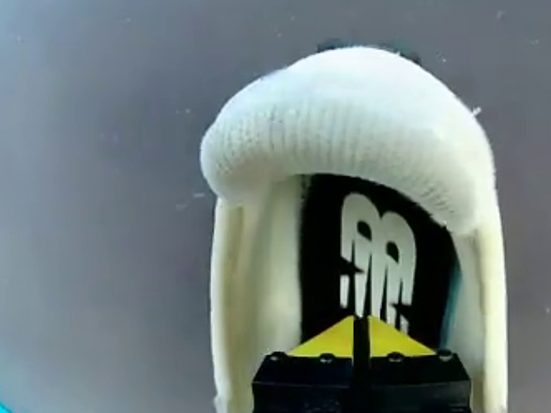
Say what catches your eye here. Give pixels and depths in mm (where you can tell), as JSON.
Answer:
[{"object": "black insole", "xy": [377, 251], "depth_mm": 114}, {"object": "padded heel collar", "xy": [342, 116]}]

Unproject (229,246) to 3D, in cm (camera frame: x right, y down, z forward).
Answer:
(-1.1, 0.9, 8.3)

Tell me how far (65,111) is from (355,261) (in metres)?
0.20

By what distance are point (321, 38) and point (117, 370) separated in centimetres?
24.4

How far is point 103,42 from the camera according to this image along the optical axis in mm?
185

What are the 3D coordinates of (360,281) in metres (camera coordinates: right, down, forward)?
(0.029, 0.026, 0.118)

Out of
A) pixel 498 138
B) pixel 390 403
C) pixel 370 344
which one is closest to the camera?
pixel 390 403

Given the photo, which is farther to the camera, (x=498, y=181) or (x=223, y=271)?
(x=498, y=181)

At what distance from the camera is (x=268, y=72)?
0.528 ft

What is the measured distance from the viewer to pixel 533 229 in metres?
0.14

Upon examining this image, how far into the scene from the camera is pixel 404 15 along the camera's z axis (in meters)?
0.14

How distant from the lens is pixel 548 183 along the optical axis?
132mm

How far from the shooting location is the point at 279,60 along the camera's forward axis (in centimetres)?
15.9

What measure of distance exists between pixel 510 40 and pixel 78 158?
0.831ft

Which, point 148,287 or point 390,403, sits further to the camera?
point 148,287

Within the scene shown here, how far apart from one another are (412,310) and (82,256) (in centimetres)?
19.8

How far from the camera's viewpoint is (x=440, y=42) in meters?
0.14

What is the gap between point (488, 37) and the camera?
0.13m
